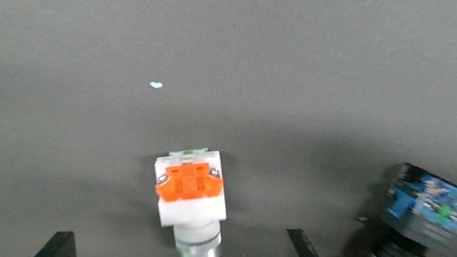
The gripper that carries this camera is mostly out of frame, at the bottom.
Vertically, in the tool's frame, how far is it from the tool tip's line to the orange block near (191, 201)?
1.3 centimeters up.
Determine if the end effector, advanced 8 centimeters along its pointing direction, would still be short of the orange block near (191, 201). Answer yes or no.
No.
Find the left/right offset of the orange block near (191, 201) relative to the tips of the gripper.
0.3 centimeters to the right.
